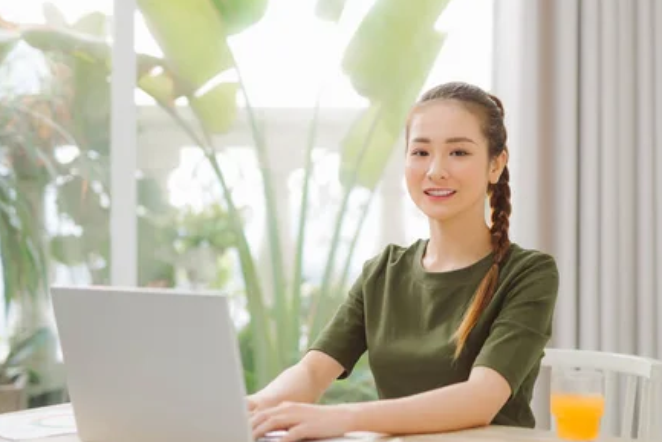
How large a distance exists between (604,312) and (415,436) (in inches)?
75.1

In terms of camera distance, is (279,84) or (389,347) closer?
(389,347)

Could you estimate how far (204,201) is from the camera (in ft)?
13.1

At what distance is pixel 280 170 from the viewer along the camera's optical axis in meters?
4.09

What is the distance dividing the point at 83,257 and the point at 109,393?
67.4 inches

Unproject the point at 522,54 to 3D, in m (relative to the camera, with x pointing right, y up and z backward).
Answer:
(0.55, 0.48, -3.29)

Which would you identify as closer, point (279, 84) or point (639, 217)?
point (639, 217)

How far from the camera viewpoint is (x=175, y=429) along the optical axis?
1.37 metres

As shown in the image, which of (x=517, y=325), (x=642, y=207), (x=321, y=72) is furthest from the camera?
(x=321, y=72)

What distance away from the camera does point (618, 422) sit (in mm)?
3278

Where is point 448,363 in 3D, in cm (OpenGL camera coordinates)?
(19, -23, -182)

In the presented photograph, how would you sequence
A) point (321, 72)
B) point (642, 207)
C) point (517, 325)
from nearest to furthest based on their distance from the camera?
point (517, 325)
point (642, 207)
point (321, 72)

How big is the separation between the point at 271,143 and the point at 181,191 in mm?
371

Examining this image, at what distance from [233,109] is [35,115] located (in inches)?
32.8

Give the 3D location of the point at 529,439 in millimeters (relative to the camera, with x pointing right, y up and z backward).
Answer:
(258, -284, -1487)

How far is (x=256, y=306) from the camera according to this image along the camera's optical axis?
3868 millimetres

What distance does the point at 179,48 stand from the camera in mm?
3503

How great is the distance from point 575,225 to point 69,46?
59.5 inches

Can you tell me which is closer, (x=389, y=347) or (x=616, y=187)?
(x=389, y=347)

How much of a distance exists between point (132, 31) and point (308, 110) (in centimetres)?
111

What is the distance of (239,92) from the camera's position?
398 centimetres

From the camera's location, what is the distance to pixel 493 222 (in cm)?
196

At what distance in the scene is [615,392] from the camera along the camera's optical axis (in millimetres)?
3293
